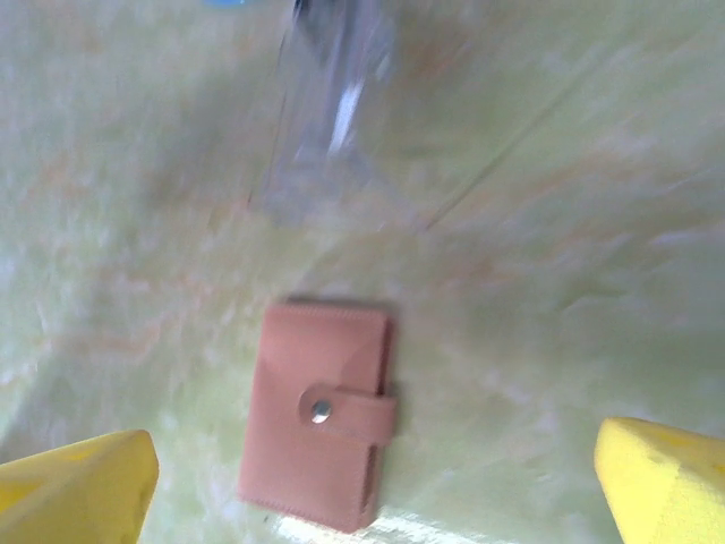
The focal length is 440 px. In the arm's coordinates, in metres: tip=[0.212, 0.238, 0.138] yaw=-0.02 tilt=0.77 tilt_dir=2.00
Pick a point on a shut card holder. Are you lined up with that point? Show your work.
Shut card holder: at (320, 414)
Going straight down, the gripper lands at: (482, 408)
Error right in the picture ≈ -0.080 m
Error up in the picture ≈ -0.002 m
Picture right, in the arm's axes = (cos(yaw), sin(yaw)) = (cos(-0.02), sin(-0.02)) = (1.000, -0.020)
Picture up, in the arm's axes = (-sin(yaw), cos(yaw)) = (0.020, 1.000)
Move = error right × picture right + error up × picture up = -0.080 × (1.000, -0.020) + (-0.002) × (0.020, 1.000) = (-0.080, 0.000) m
New position = tip + move = (0.212, 0.238) + (-0.080, 0.000) = (0.132, 0.238) m
Distance to move = √((-0.080)² + 0.000²) = 0.080 m
Lined up (within 0.02 m)? 0.080 ≥ 0.02, so no
